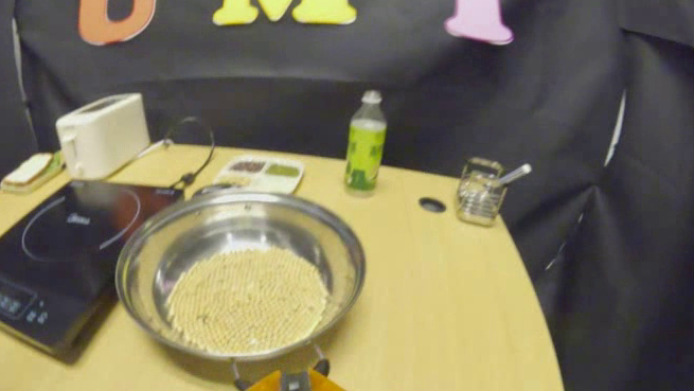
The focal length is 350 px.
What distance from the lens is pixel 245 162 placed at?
0.693 m

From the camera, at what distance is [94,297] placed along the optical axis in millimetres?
272

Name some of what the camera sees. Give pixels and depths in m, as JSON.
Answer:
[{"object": "table", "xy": [457, 353], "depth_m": 0.332}, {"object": "induction cooktop", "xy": [58, 249], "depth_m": 0.316}]

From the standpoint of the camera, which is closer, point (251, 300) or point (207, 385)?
point (207, 385)

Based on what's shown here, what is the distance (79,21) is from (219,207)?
87.4cm

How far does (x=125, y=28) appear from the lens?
0.672 meters

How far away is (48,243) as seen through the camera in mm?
320

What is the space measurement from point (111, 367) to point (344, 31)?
845 millimetres

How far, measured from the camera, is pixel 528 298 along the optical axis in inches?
16.81

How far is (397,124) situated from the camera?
2.753 ft

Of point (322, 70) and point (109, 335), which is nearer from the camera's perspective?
point (109, 335)

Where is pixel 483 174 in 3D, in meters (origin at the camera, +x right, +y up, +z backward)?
(0.247, 0.050, -0.580)

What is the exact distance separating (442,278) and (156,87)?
84.7 centimetres

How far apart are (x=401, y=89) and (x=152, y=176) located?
612mm

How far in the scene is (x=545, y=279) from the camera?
99.4 cm

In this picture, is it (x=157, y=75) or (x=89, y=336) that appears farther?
(x=157, y=75)

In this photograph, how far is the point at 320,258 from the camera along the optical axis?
41.4 cm

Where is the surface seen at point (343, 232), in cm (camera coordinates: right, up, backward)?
(-0.3, -4.9, -39.6)
